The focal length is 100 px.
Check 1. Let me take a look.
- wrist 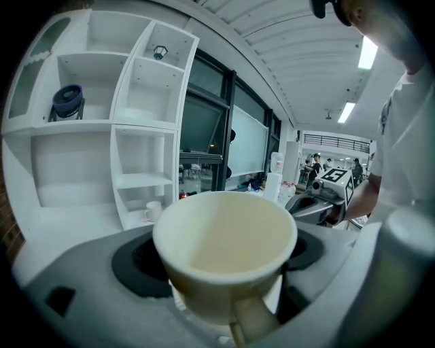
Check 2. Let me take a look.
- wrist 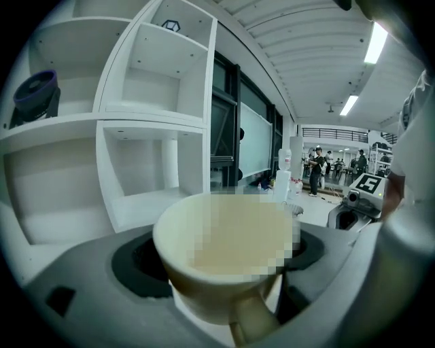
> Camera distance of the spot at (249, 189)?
It's 2.19 m away.
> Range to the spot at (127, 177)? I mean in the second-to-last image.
That's 0.44 m.
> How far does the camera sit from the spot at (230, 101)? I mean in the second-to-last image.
Its depth is about 1.40 m.
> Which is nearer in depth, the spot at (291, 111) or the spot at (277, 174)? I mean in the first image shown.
The spot at (277, 174) is nearer.
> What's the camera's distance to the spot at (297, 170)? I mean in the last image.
Around 2.98 m.
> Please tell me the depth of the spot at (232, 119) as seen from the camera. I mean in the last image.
Looks like 1.32 m.
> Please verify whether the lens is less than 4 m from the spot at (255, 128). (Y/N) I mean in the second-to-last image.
Y
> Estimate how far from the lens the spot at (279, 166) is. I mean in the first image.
Approximately 2.10 m.
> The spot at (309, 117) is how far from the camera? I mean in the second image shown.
Around 3.19 m.
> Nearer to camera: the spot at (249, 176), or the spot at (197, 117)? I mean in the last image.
Should be the spot at (197, 117).
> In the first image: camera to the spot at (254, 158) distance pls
It's roughly 2.43 m from the lens.
